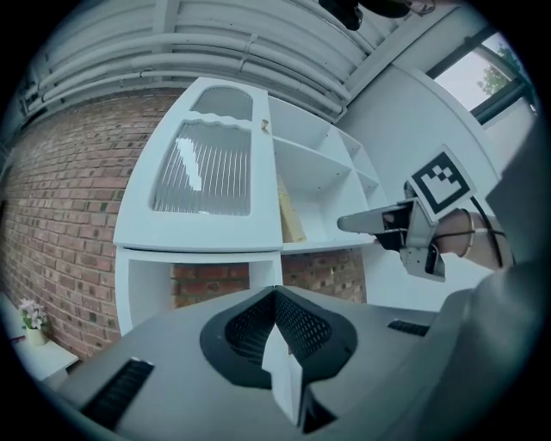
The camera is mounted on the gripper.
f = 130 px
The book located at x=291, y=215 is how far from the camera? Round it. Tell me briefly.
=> From the viewpoint of this photo, the book located at x=291, y=215 is 36 cm away.
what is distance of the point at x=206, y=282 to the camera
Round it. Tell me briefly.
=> From the viewpoint of this photo, the point at x=206, y=282 is 43 cm away.
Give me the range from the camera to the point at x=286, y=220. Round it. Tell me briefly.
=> Looking through the camera, the point at x=286, y=220 is about 34 cm away.
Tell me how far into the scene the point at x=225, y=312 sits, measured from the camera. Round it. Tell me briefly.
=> From the lens, the point at x=225, y=312 is about 6 cm away.
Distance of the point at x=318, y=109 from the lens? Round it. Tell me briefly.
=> The point at x=318, y=109 is at a depth of 102 cm.
